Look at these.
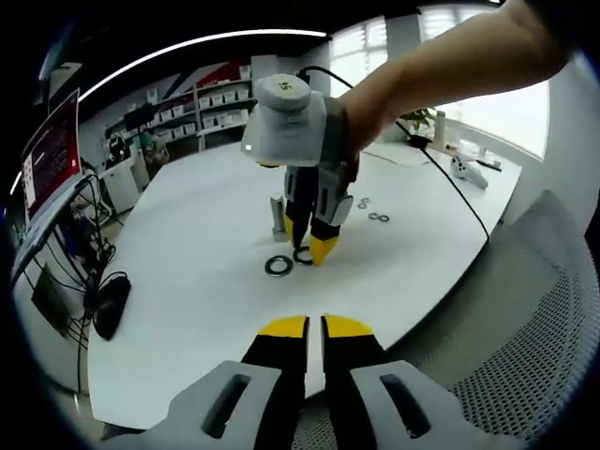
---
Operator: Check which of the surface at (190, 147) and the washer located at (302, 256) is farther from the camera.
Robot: The surface at (190, 147) is further.
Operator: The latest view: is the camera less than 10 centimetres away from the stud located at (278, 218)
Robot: No.
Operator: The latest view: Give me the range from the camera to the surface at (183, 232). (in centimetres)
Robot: Maybe 32.2 centimetres.
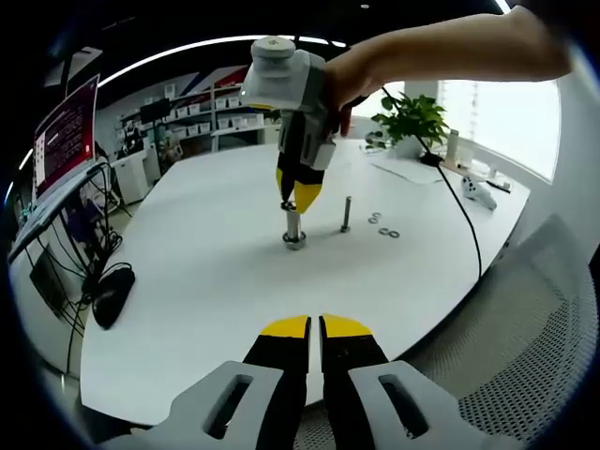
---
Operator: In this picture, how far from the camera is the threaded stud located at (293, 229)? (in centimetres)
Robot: Looks like 28.2 centimetres.
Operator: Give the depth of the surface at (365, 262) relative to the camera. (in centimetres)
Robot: Somewhere near 26.9 centimetres.
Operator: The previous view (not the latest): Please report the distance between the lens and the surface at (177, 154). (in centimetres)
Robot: 386.2 centimetres, roughly.
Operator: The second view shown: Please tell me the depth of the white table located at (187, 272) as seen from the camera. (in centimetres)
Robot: Estimated at 24.4 centimetres.
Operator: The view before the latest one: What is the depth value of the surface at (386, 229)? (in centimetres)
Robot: Roughly 30.4 centimetres from the viewpoint.
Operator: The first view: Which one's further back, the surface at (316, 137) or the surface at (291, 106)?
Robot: The surface at (316, 137), by depth.
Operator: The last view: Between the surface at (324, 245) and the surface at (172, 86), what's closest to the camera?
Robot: The surface at (324, 245) is closest.
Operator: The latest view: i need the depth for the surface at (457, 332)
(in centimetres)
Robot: The depth is 16.7 centimetres.
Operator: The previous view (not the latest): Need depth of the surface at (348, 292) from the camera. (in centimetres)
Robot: Approximately 21.4 centimetres.
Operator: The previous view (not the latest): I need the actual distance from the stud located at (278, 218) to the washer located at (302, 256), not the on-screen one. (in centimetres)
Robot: Somewhere around 6.2 centimetres.
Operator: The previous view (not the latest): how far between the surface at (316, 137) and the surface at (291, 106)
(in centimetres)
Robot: About 3.6 centimetres, straight-line.
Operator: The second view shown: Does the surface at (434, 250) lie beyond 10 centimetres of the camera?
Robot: Yes.
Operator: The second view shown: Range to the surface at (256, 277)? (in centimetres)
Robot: Estimated at 24.5 centimetres.
